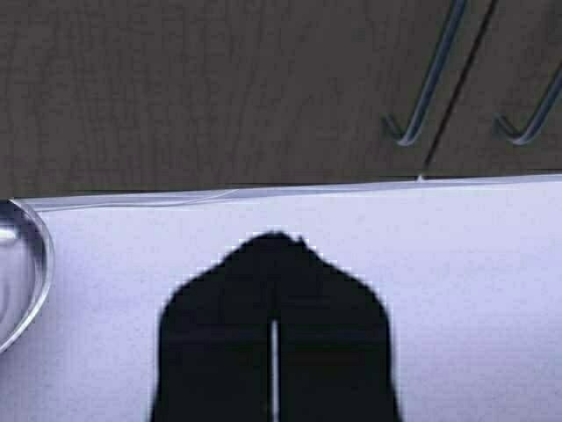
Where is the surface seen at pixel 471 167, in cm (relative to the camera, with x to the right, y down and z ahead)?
(11.9, -3.7, 36.7)

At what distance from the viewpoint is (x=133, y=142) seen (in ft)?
0.956

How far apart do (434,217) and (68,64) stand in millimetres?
636

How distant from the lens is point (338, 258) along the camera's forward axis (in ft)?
2.377

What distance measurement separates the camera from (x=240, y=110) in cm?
29.6

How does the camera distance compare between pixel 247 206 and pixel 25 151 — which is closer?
pixel 25 151

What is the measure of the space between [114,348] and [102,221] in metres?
0.182

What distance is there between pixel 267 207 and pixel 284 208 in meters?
0.024

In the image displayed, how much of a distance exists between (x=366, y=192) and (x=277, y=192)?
0.460ft

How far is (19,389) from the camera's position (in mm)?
540

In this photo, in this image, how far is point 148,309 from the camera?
2.061ft

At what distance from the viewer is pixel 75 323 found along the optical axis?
1.973 feet

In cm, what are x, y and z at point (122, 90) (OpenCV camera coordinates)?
(-7.4, -6.3, 27.1)

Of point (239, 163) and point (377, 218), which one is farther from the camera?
point (377, 218)

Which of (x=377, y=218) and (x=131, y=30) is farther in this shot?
(x=377, y=218)

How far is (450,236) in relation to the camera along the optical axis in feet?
2.588

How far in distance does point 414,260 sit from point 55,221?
17.39 inches

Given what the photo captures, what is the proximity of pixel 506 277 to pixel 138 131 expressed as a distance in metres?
0.594

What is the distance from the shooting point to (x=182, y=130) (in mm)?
294

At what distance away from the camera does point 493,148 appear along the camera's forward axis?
0.362 m

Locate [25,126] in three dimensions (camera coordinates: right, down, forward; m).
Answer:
(-0.119, -0.046, 0.270)
